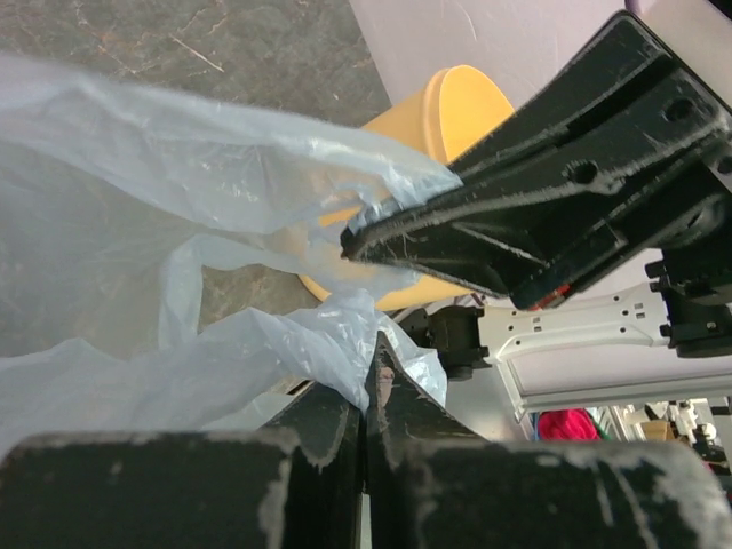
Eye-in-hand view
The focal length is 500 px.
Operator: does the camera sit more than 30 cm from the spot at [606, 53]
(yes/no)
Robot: No.
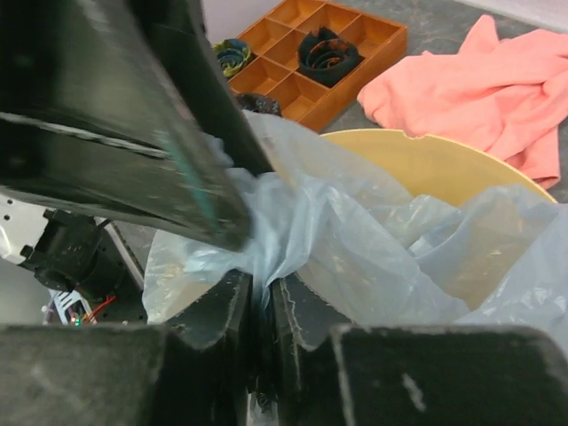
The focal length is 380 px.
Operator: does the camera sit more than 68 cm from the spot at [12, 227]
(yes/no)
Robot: No.
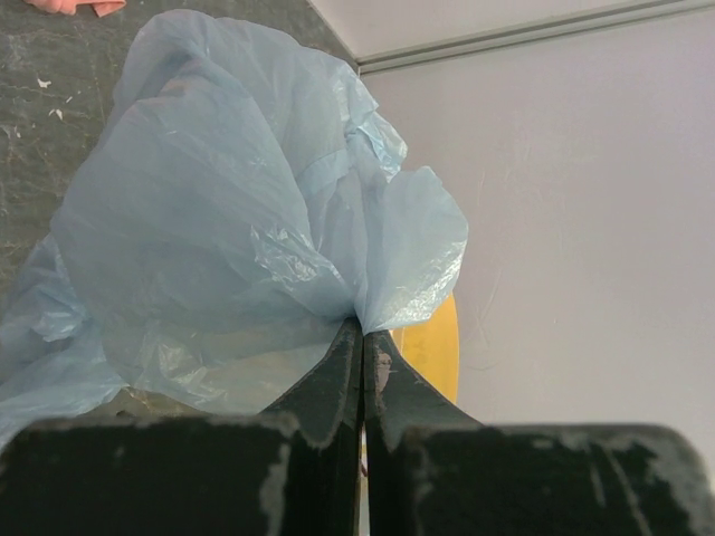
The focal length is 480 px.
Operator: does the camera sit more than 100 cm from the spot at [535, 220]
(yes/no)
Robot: No.
